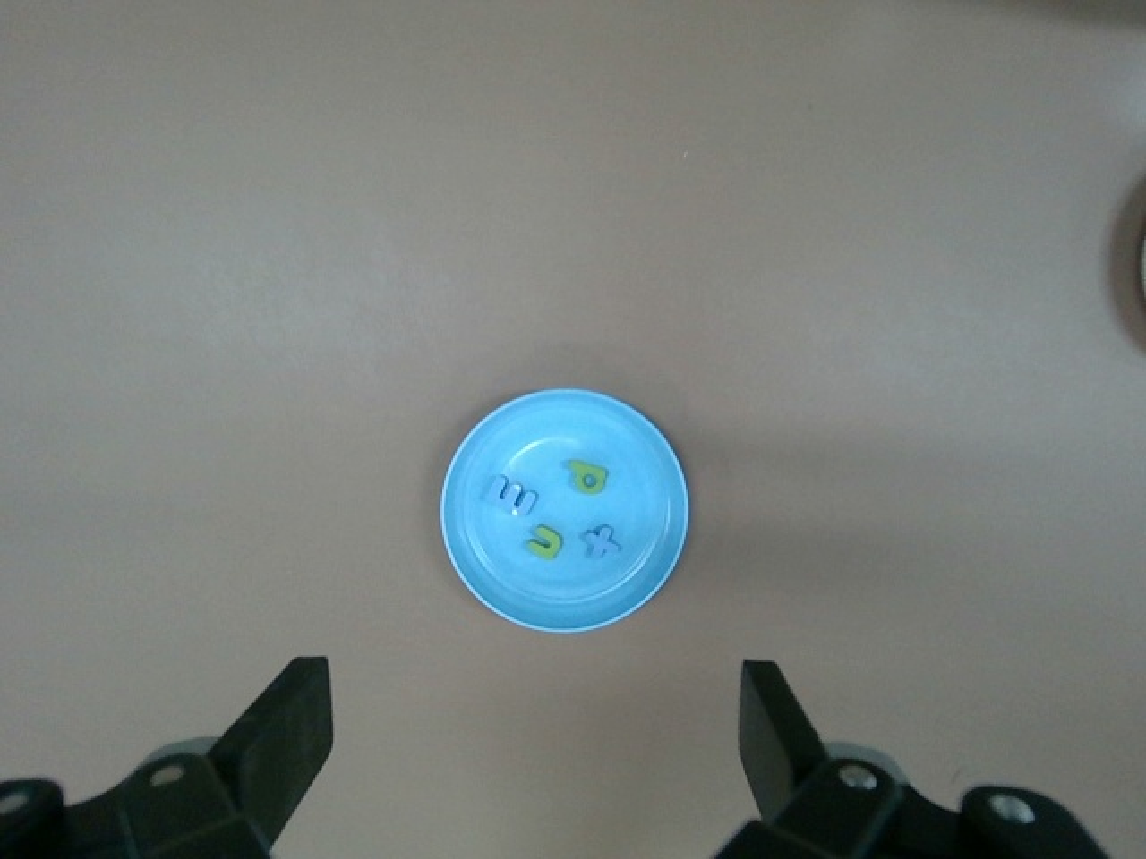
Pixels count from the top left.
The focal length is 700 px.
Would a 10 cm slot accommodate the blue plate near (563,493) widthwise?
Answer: no
